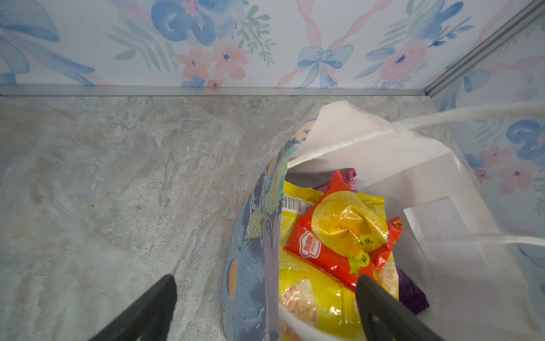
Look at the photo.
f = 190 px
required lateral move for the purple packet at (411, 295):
right
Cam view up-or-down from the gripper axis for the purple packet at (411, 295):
down
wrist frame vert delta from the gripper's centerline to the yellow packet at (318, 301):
down by 2.2 in
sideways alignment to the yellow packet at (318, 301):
right by 1.5 in
